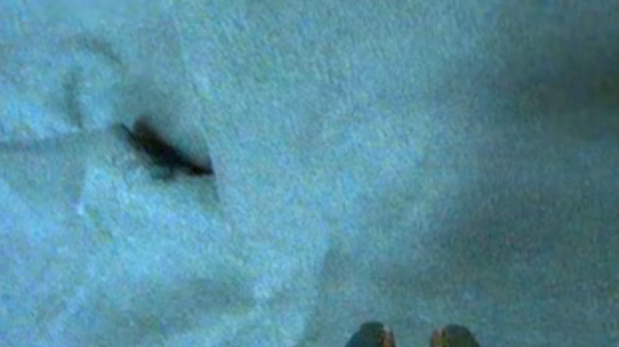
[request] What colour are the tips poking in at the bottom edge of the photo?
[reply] Dark, nearly black, with some brown
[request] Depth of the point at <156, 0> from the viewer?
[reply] 18.7 cm.
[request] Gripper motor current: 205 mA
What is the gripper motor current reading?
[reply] 205 mA
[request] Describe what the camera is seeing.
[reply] A pale blue, fabric-like surface with soft folds and creases fills the view. A small dark patch sits among the folds on the left, and two gripper tips show at the bottom edge. The picture is grainy and the right side is in shadow.
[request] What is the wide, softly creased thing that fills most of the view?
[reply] It looks like a piece of cloth.
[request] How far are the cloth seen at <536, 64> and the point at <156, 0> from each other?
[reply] 10.7 cm.
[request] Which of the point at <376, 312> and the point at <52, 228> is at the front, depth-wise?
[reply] The point at <376, 312>.
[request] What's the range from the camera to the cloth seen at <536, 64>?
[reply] 14.1 cm.
